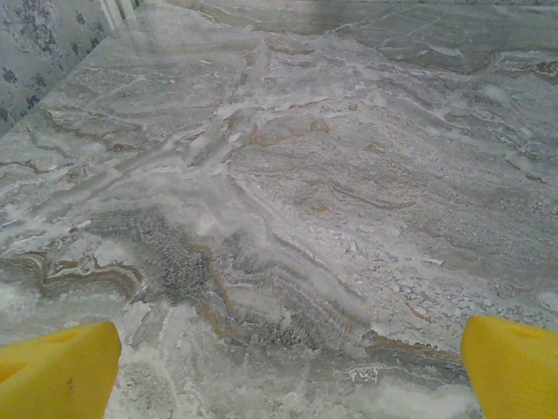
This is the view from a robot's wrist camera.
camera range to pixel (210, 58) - 0.315 m.
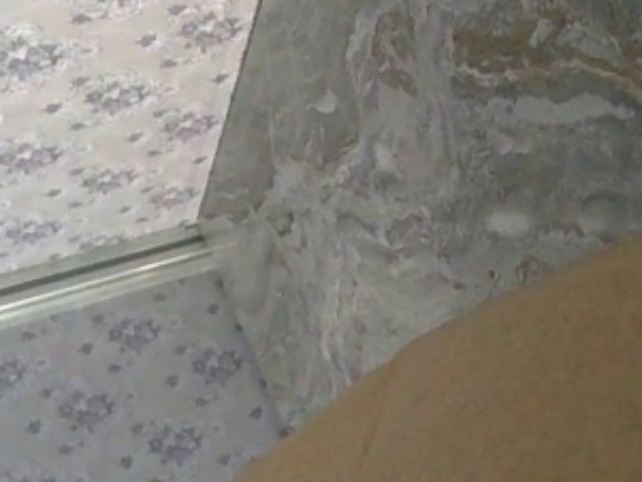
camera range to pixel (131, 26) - 0.563 m.
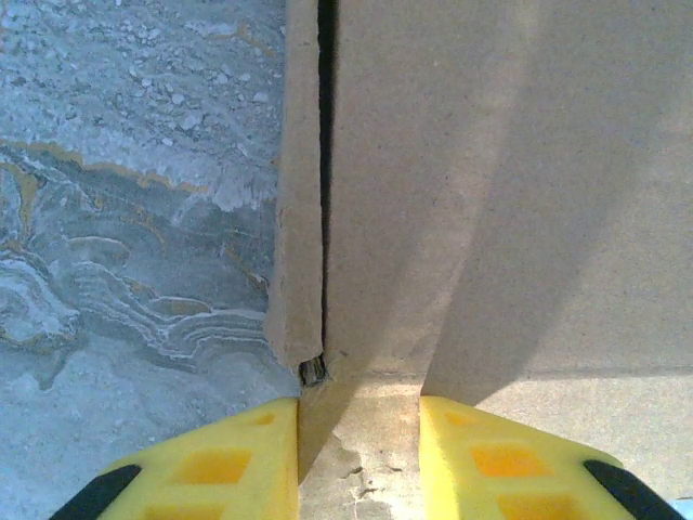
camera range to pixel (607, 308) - 0.104 m.
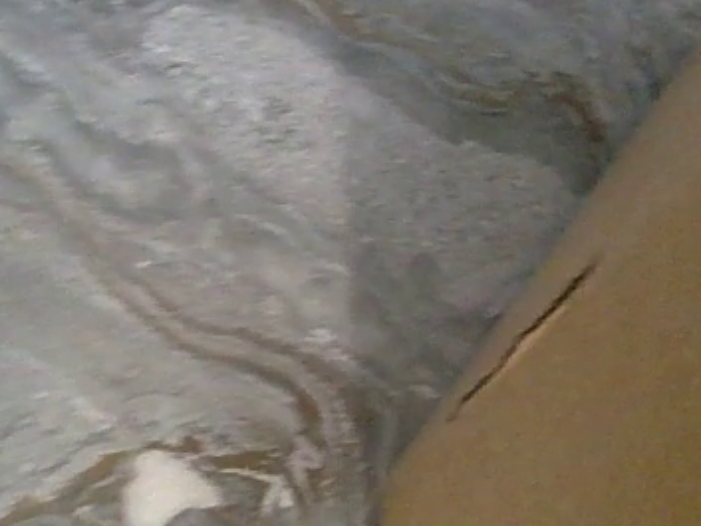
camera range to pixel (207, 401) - 0.181 m.
